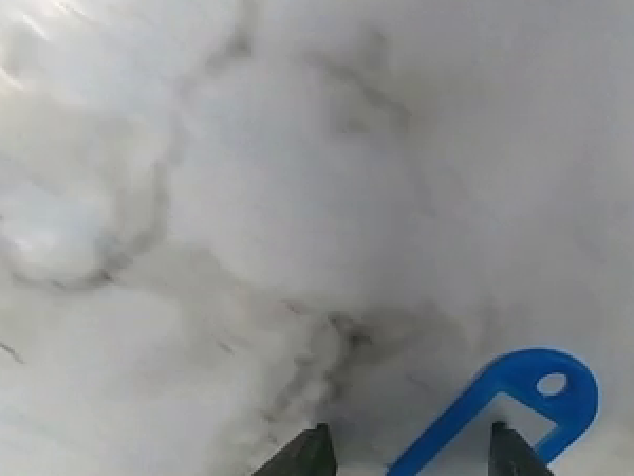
(1) Let me know the depth of the point at (506,81).
Solution: 11.5cm.
(2) Let me know the depth of the point at (417,58).
Solution: 11.5cm.
(3) Let me know the depth of the point at (442,426).
Solution: 14.5cm.
